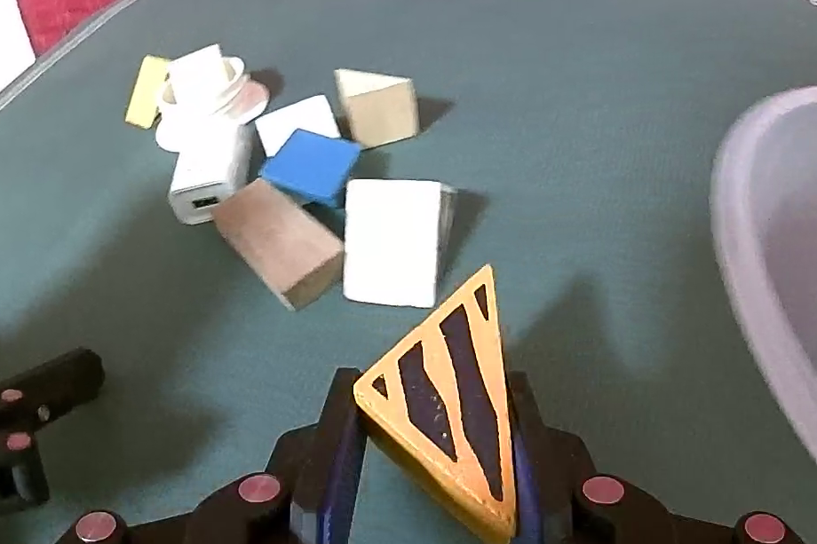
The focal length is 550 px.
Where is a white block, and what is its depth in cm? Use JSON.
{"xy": [392, 241], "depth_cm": 18.5}
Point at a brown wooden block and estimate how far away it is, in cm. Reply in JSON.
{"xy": [284, 246], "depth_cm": 19.0}
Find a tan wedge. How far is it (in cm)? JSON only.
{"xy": [377, 106], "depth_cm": 23.3}
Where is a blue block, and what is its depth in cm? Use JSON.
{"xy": [313, 168], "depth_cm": 20.8}
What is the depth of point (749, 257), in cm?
13.6
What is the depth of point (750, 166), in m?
0.164
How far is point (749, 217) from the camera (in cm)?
14.9
